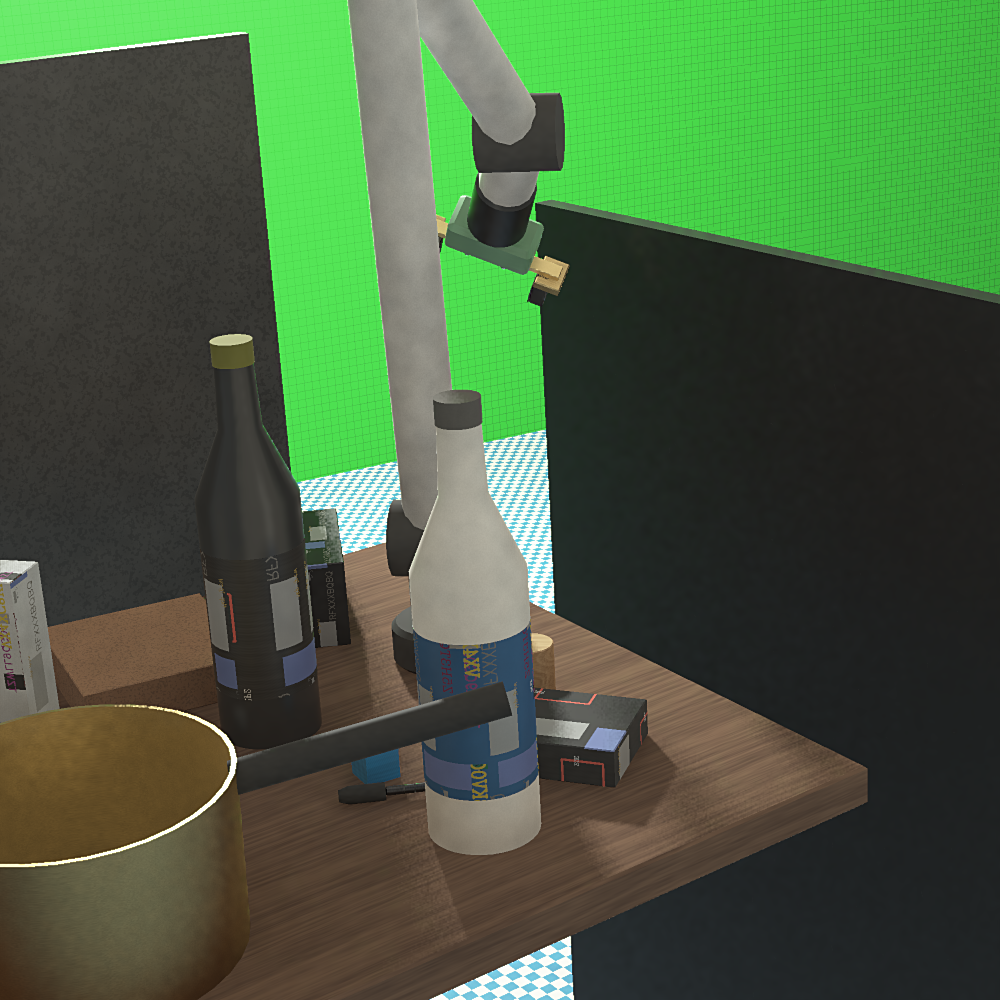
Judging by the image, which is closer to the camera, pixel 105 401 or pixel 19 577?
pixel 19 577

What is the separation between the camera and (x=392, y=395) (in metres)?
1.442

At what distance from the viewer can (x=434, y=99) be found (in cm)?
443.7

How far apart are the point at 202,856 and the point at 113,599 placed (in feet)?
2.766

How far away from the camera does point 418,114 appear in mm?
1342

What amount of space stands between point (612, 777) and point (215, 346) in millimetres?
406

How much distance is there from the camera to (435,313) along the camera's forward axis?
1408 millimetres

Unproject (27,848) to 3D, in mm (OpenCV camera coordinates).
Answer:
(-305, 225, 1239)

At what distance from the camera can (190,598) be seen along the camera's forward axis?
1.605 metres

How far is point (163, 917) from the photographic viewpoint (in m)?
1.081

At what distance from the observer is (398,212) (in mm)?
1365

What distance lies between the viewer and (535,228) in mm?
1655

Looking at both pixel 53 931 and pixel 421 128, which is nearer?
pixel 53 931

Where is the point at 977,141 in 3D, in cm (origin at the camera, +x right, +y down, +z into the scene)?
(129.7, -97.3, 520.8)

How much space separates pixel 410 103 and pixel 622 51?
3.411m

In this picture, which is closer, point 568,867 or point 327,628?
point 568,867

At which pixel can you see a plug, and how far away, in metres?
(375, 792), 1.319 metres

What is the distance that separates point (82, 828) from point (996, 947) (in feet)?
2.440
